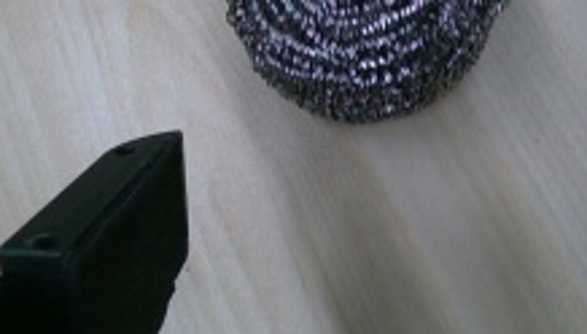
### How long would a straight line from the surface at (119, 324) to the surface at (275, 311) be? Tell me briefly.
Looks like 0.071 meters.

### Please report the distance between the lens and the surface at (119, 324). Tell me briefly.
Approximately 0.077 meters.

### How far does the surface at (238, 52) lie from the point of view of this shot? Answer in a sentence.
That's 0.153 meters.

